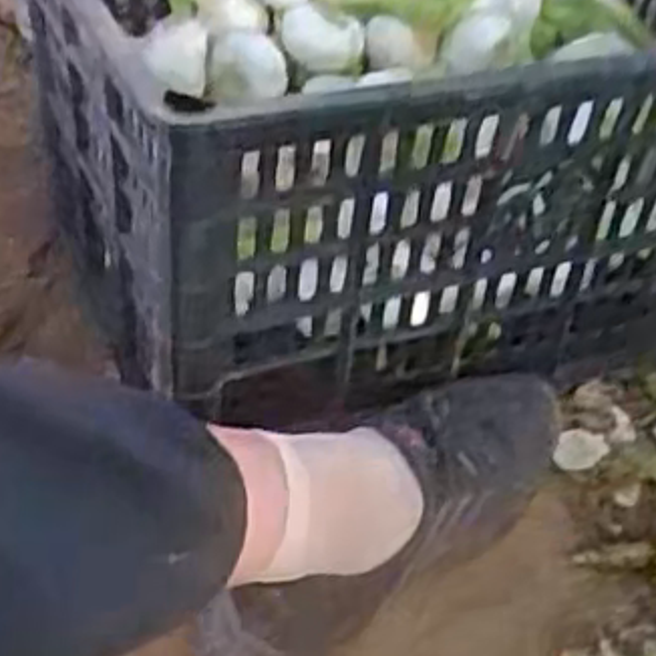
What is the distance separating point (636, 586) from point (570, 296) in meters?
0.173

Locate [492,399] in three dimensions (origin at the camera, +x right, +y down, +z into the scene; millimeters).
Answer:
(92, 41, 697)

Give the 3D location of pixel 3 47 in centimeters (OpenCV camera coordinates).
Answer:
(-26.8, -22.9, 103.8)

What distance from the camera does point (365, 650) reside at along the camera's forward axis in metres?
0.634

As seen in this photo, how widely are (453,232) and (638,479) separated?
19.8 cm

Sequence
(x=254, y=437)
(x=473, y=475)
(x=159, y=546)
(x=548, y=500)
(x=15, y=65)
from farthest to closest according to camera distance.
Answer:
1. (x=15, y=65)
2. (x=548, y=500)
3. (x=473, y=475)
4. (x=254, y=437)
5. (x=159, y=546)

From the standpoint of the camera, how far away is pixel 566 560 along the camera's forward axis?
69.0 centimetres

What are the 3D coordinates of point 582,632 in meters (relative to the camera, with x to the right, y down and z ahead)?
(0.140, 0.167, 0.664)

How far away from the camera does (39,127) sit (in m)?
0.901

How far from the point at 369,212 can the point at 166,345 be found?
131 millimetres

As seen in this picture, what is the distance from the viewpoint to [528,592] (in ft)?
2.197

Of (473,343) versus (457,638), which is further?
(473,343)

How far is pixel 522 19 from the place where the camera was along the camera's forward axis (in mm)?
829

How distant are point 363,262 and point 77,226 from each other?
0.757 ft

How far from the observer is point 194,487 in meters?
0.485

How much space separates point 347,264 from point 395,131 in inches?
3.35

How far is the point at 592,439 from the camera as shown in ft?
2.448

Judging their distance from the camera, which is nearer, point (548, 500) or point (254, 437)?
point (254, 437)

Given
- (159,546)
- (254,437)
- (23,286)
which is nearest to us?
(159,546)

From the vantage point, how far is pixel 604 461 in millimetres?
736

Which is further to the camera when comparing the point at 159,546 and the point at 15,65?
the point at 15,65

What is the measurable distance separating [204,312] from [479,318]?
17.0 cm

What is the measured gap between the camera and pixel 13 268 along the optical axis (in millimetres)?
834
